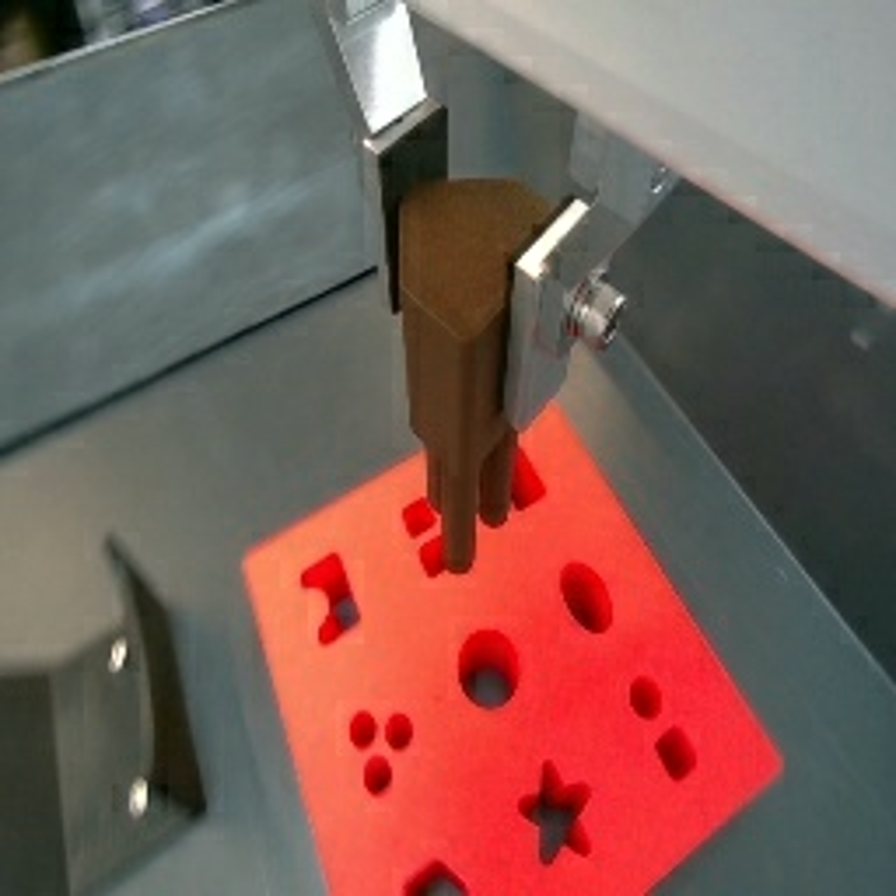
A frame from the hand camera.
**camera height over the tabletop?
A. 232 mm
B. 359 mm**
B

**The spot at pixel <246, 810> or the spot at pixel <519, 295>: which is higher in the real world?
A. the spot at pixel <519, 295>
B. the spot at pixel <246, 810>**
A

